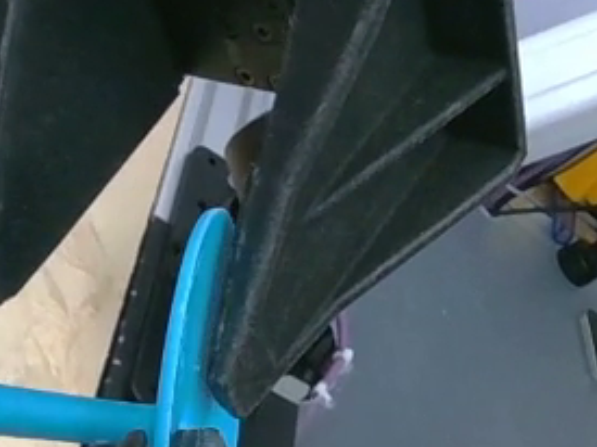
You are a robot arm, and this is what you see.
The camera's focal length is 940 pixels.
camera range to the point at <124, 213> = 56 centimetres
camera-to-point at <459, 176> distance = 19 centimetres
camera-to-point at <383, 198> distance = 18 centimetres
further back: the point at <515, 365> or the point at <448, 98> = the point at <515, 365>
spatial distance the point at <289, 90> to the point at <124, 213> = 42 centimetres
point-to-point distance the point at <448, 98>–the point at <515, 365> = 60 centimetres
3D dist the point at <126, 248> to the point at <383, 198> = 38 centimetres
